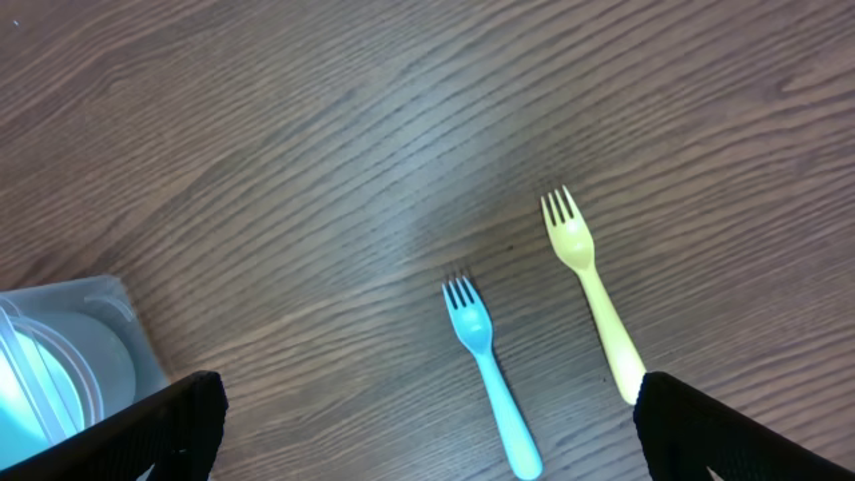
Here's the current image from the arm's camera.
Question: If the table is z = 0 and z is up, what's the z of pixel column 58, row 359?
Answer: Around 67 mm.

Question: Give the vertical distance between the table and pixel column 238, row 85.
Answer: Around 0 mm.

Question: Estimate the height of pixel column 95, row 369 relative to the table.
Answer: Around 50 mm.

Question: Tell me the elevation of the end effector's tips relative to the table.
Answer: Around 206 mm.

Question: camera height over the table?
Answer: Around 295 mm.

